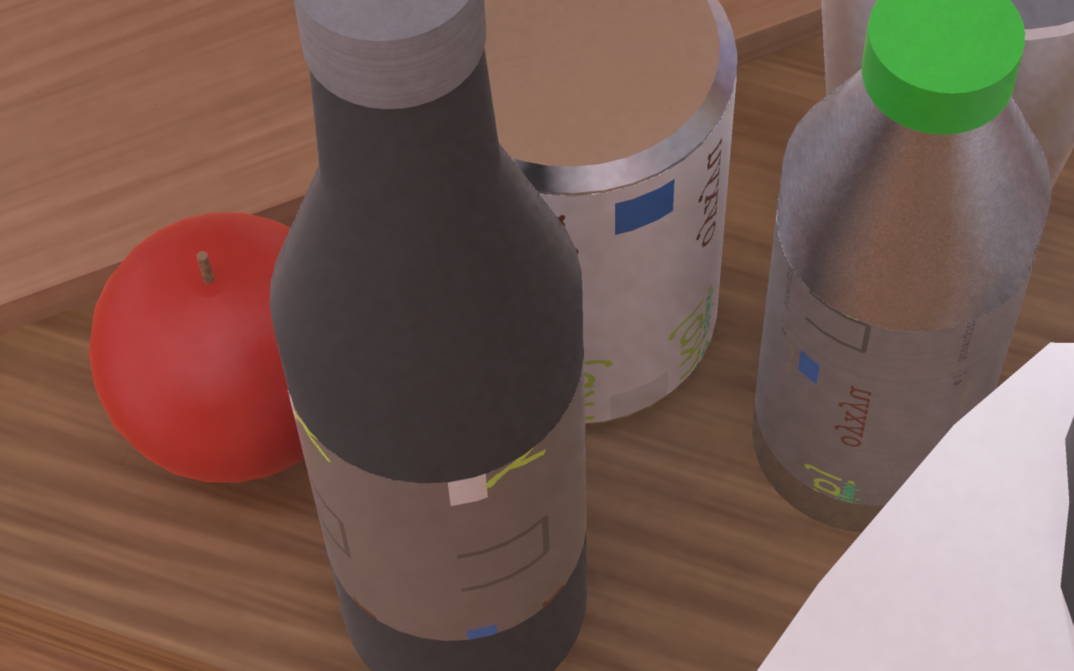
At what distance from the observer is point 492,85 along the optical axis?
1.592 feet

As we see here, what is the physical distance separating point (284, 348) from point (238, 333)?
3.89 inches

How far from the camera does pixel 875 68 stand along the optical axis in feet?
1.401

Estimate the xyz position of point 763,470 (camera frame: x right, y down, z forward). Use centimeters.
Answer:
(5.7, 3.4, 55.7)

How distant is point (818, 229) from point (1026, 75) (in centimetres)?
8.0

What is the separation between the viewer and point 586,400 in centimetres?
55.1

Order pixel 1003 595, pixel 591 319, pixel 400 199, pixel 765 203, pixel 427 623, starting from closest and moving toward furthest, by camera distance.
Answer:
pixel 1003 595 → pixel 400 199 → pixel 427 623 → pixel 591 319 → pixel 765 203

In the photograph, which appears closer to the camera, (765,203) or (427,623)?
(427,623)

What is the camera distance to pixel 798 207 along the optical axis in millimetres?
462

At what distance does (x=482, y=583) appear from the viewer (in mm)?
469

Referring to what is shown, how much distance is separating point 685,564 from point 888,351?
9.6 cm

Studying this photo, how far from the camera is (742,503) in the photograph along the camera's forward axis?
553mm

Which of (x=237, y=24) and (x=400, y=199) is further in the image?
(x=237, y=24)

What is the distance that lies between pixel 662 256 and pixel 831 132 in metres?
0.067

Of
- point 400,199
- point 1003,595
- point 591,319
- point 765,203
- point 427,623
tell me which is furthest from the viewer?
point 765,203

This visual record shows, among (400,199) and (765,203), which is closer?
(400,199)

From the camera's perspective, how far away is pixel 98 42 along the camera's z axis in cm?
61.9

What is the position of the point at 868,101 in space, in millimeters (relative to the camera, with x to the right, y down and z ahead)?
(66, -46, 441)

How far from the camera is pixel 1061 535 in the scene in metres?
0.181

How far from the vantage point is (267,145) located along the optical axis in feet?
1.966

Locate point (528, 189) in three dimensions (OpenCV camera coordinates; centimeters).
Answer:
(-0.2, -2.7, 40.5)

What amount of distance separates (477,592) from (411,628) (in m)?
0.025

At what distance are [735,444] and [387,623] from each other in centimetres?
11.4
